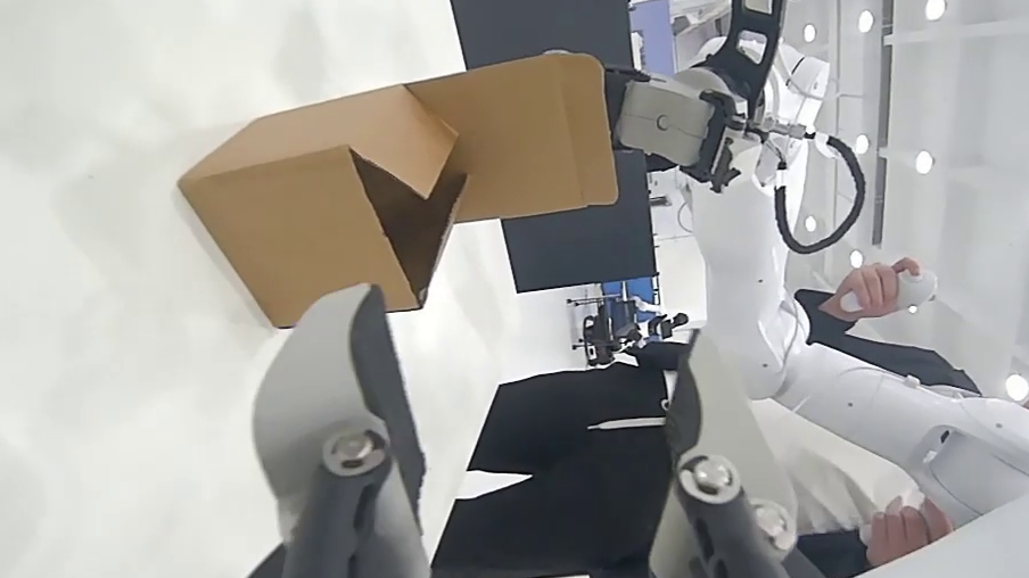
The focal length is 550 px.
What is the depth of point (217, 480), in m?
0.23
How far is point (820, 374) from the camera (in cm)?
58.8
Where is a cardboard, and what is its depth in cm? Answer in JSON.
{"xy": [321, 199], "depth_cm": 22.4}
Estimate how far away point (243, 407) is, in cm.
24.9
